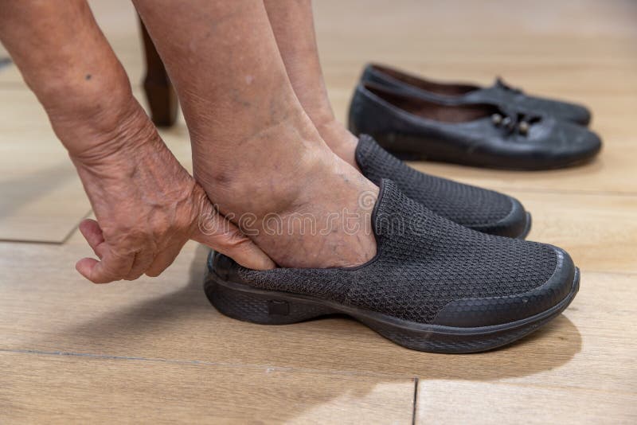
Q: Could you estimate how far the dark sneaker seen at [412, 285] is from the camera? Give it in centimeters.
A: It's roughly 72.4 centimeters from the lens.
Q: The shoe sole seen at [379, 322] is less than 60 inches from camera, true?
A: Yes.
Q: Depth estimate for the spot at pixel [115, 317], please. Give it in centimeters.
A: It's roughly 77.3 centimeters from the lens.
